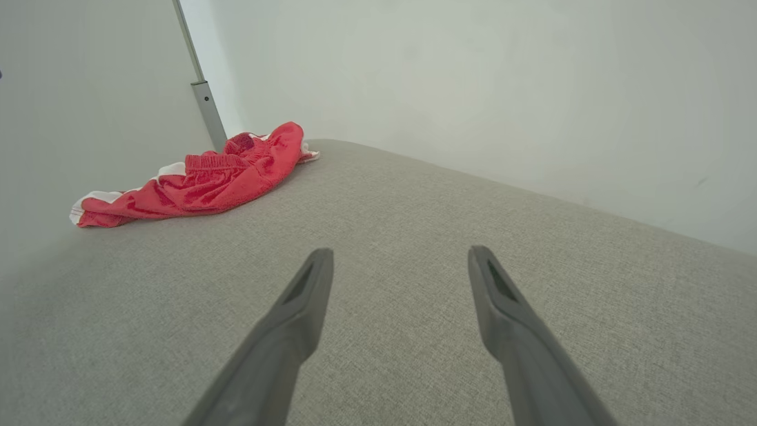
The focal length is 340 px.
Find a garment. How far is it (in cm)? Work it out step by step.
Pixel: (210, 183)
Edge pixels: (95, 226), (304, 144)
Size in the image = √((304 - 95)² + (226 - 144)²) = 225 px
Physical size ≈ 25.9 cm
Depth = focal length × physical size / size in the image = 340 × 25.9 / 225 = 39.1 cm
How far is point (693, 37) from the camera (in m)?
0.357
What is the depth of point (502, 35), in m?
0.480
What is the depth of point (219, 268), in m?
0.287
